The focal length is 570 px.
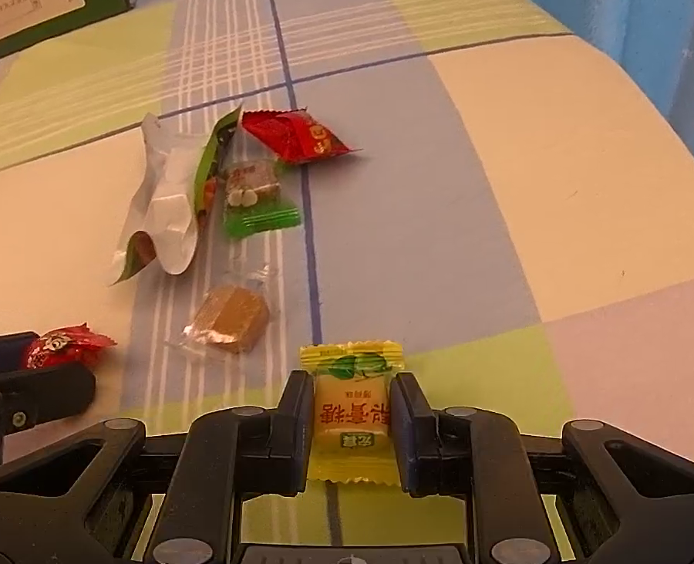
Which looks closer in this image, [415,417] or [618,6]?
[415,417]

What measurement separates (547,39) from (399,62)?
8.8 centimetres

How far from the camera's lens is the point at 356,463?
139 mm

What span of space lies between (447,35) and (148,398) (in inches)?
9.92

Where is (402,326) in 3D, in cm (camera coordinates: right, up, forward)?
(1.9, -1.5, 19.7)

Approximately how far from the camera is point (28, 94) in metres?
0.350

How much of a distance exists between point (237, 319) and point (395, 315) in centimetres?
5.5

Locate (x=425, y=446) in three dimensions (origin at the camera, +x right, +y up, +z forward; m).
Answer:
(0.014, -0.029, 0.099)

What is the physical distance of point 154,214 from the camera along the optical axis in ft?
0.712

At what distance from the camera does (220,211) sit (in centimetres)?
24.1

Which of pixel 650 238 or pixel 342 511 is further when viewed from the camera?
pixel 650 238

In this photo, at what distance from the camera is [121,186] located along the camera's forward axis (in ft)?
0.882

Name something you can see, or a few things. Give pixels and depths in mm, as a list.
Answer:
- red candy [69,346]: 189 mm
- yellow candy [353,413]: 139 mm

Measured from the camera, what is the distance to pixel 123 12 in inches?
16.19

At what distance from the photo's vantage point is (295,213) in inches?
9.25

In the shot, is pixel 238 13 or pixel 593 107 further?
pixel 238 13

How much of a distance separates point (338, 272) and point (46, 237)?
14.9cm

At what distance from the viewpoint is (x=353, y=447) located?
137mm
